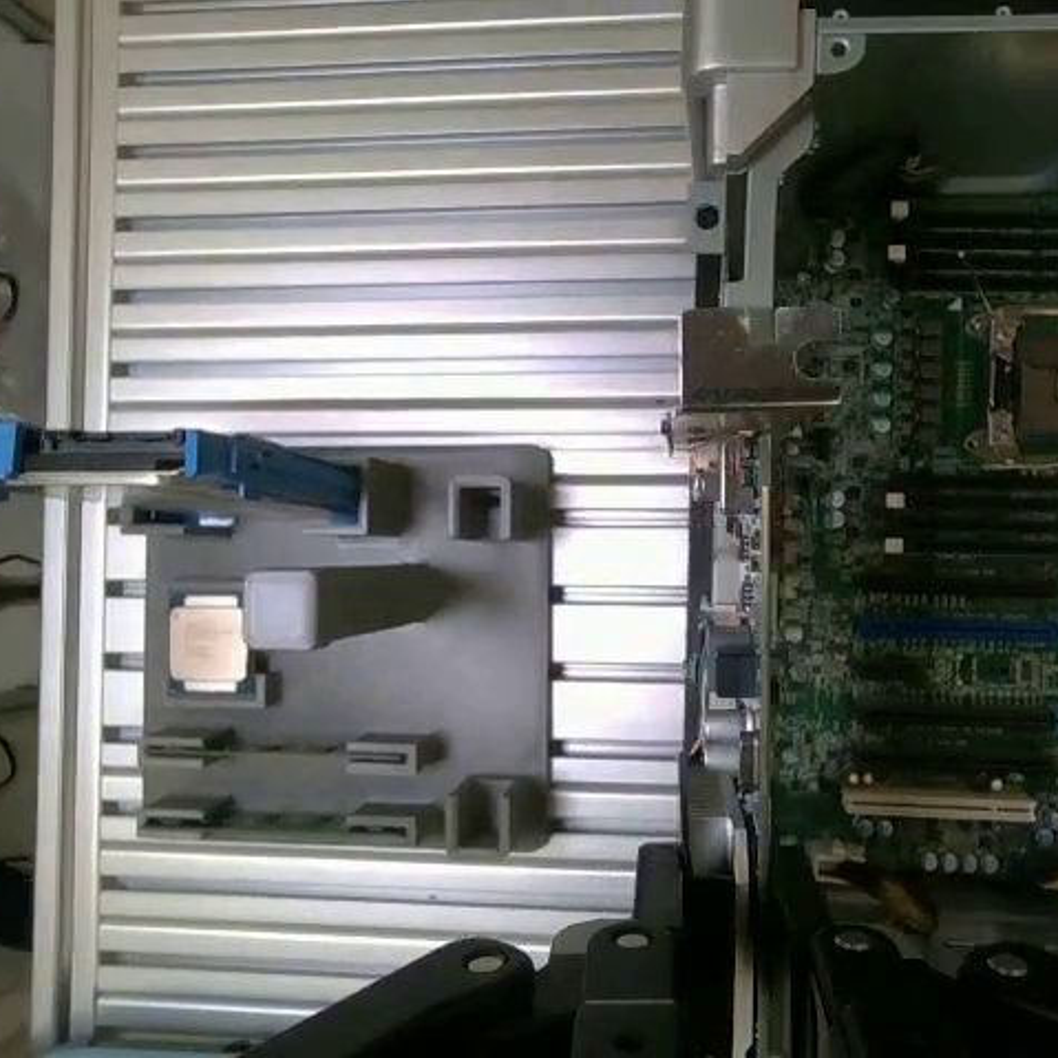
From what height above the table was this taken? 44.3 centimeters.
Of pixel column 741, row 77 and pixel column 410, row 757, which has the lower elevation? Pixel column 410, row 757.
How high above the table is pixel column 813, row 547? 2.1 centimeters.
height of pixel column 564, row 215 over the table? 0.0 centimeters.
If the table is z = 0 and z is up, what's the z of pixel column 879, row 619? 2.1 centimeters.
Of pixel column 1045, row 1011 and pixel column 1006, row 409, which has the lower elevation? Pixel column 1006, row 409.
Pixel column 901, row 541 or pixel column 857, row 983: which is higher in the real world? Pixel column 857, row 983.
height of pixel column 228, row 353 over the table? 0.0 centimeters.
